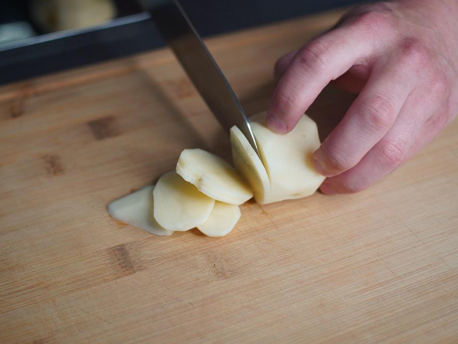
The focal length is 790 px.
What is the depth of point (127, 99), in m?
0.584
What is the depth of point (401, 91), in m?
0.498
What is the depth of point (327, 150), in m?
0.490
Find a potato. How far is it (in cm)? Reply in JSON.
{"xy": [278, 160], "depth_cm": 49.4}
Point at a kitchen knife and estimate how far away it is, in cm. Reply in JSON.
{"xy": [186, 46], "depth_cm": 56.2}
